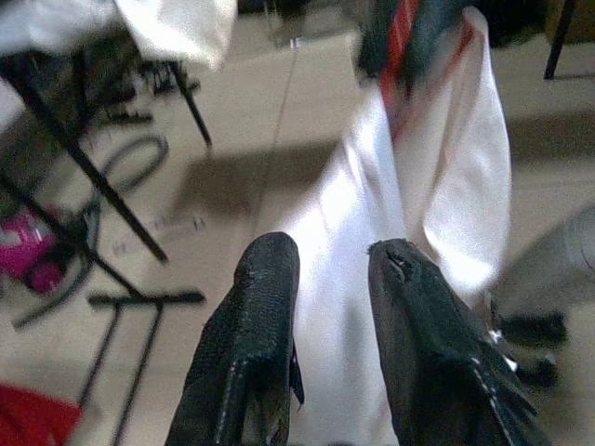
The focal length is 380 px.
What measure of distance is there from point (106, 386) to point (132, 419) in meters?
0.12

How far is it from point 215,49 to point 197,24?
1.75 inches

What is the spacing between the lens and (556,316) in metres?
0.49

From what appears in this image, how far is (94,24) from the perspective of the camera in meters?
0.55

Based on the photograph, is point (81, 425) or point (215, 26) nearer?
point (215, 26)

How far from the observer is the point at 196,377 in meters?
0.06

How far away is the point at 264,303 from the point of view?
0.07 metres

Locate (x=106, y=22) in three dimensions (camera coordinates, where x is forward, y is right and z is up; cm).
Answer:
(56.0, -29.2, 30.6)

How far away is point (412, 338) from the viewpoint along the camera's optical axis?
64 millimetres

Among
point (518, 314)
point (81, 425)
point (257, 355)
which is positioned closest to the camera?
point (257, 355)

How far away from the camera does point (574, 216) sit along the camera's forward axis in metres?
0.40

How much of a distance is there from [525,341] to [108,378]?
95.8 centimetres

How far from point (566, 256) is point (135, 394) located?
3.138 ft

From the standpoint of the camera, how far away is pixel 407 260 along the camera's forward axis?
7.9 centimetres

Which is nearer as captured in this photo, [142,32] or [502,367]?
[502,367]

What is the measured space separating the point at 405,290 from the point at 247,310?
0.099 feet

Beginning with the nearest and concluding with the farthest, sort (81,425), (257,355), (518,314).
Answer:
(257,355), (518,314), (81,425)

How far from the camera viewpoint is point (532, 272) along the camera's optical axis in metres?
0.45

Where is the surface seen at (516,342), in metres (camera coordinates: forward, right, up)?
(0.537, 0.312, -0.169)

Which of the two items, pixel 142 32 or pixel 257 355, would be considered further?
pixel 142 32

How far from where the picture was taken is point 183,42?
0.56m

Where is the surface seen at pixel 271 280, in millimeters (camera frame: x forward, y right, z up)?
(72, -5, -11)
